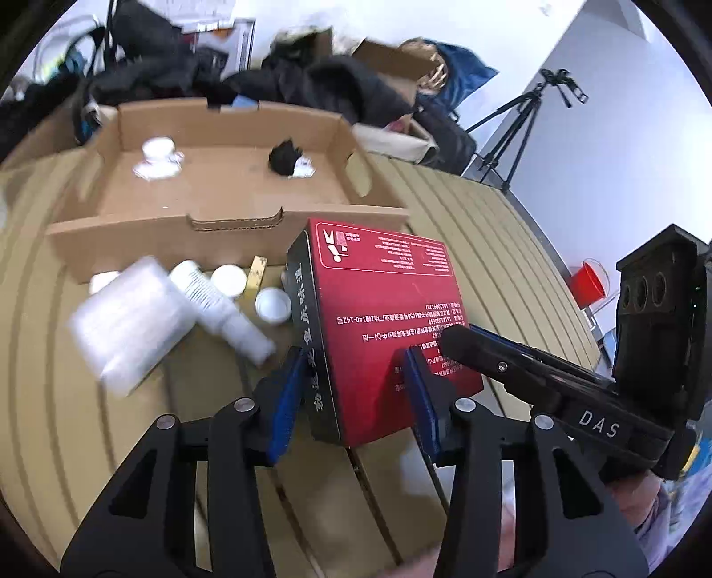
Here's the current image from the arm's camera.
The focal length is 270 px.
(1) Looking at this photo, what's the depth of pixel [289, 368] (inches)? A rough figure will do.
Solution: 4
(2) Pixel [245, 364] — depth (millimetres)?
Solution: 181
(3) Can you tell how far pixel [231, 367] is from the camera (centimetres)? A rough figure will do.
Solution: 18
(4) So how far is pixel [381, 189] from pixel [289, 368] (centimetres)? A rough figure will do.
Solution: 23
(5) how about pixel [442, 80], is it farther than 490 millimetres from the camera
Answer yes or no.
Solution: Yes.
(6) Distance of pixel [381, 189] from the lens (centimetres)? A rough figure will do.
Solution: 28
